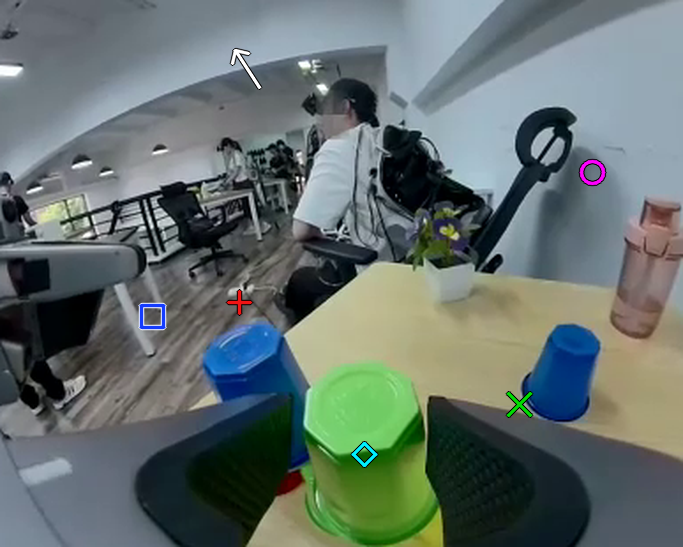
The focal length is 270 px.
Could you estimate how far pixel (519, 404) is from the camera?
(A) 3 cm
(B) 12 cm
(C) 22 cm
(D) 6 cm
(C) 22 cm
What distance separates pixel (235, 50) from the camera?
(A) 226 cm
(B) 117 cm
(A) 226 cm
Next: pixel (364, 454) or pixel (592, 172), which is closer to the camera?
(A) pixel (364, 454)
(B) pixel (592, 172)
(A) pixel (364, 454)
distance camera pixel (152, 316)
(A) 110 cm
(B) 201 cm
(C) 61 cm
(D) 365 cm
(B) 201 cm
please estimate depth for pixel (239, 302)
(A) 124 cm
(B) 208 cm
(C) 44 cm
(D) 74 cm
(B) 208 cm
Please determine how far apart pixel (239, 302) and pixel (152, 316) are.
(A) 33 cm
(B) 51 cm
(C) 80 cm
(C) 80 cm
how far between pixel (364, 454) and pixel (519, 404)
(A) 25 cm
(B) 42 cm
(A) 25 cm
